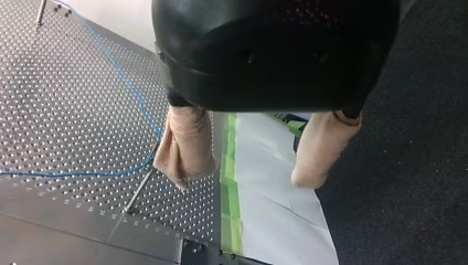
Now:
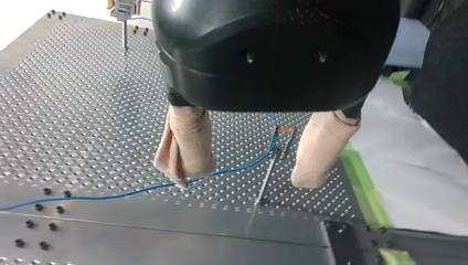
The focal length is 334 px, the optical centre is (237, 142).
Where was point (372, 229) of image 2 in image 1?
[224, 253]
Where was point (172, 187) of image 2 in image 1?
[41, 177]
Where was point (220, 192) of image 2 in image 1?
[90, 193]
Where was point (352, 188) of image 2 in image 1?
[220, 214]
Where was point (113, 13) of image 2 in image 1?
out of view
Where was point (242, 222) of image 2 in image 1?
[103, 226]
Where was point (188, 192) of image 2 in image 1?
[56, 186]
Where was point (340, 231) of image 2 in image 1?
[195, 251]
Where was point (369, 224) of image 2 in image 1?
[222, 249]
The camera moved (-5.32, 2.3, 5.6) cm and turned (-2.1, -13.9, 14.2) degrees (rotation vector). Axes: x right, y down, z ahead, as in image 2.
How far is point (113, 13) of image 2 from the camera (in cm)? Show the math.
In image 1: out of view, so can't triangulate
Estimated depth ≈ 80.2 cm
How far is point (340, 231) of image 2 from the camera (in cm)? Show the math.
In image 1: (195, 251)
Lens distortion: small
With the camera's turn undone = (195, 251) rotated by (2.1, 13.9, -14.2) degrees = (302, 235)
Parallax in x = 302 - 340 = -38 px
Pixels from centre = 302 - 237 = 65 px
Depth = (focal length * move right - pixels from centre * move ahead) / parallax = (334 * (-5.32) - 65 * 5.6) / (-38) = (-1776.88 - 364) / (-38) = -2140.88 / (-38) = 56.3 cm
